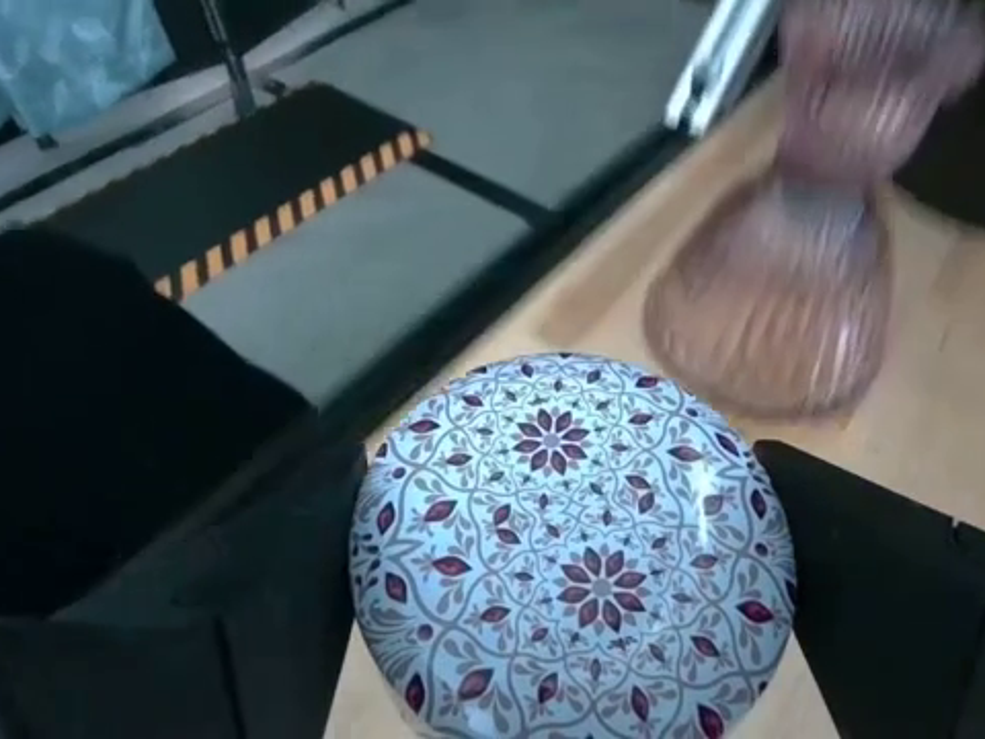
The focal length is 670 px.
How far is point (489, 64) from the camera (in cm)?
202.2
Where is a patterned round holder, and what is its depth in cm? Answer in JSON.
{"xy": [575, 532], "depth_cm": 8.6}
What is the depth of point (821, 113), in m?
0.14
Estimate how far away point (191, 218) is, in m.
1.56
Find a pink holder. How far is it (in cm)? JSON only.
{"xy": [807, 269], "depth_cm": 16.2}
